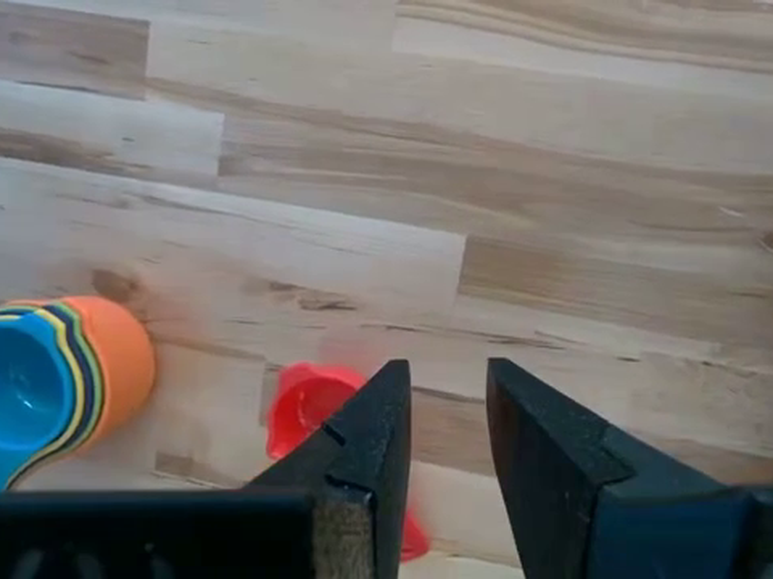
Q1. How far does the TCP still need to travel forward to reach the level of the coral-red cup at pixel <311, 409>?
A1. about 0.159 m

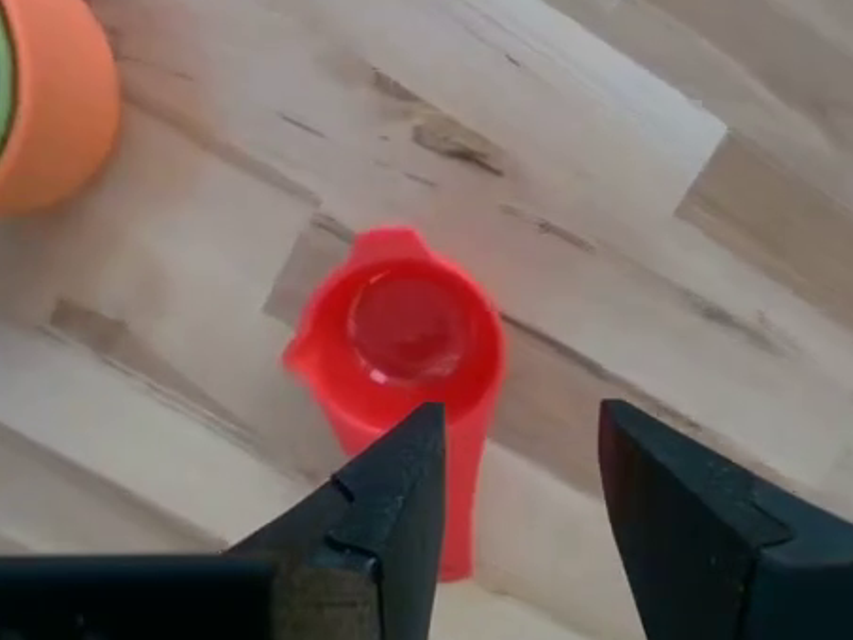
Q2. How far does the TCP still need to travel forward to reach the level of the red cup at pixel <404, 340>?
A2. about 0.095 m

